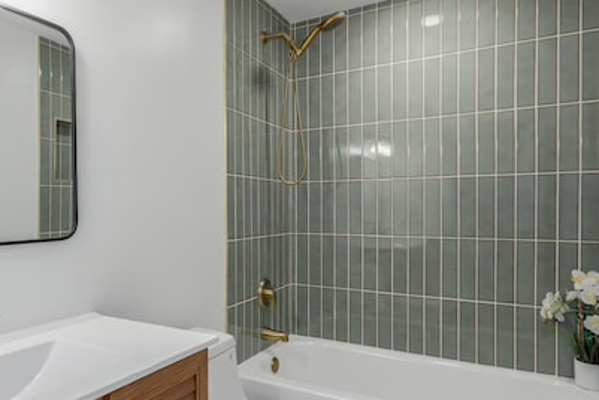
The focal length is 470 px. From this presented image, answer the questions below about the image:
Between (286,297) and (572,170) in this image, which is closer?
(572,170)

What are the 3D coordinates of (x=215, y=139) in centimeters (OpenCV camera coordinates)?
(-39, -28, 215)

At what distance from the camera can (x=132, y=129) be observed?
164 centimetres

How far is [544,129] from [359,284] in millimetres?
1204

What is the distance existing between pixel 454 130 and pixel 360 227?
709 millimetres

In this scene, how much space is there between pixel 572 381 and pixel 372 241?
1.10 metres

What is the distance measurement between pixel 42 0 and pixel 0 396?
1.09 meters

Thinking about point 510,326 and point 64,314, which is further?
point 510,326

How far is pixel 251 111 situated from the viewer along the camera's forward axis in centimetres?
250

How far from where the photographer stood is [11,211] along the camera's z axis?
3.91ft

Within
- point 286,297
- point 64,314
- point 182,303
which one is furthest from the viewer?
point 286,297

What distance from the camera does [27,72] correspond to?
1244 millimetres

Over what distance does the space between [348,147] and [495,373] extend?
139cm

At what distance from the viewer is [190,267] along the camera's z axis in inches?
76.9

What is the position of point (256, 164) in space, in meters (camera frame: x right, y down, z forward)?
(-0.24, -0.19, 2.52)

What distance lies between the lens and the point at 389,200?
2.71 m

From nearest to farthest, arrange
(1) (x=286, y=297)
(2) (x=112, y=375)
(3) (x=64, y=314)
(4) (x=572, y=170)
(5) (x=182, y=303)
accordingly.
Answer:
(2) (x=112, y=375)
(3) (x=64, y=314)
(5) (x=182, y=303)
(4) (x=572, y=170)
(1) (x=286, y=297)

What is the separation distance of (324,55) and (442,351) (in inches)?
70.5

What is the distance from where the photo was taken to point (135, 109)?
1.66 metres

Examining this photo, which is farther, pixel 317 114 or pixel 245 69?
pixel 317 114

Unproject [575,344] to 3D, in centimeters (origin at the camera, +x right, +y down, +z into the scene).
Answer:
(122, 65, 231)

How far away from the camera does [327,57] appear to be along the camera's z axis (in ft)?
9.43

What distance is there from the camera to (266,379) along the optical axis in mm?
2146
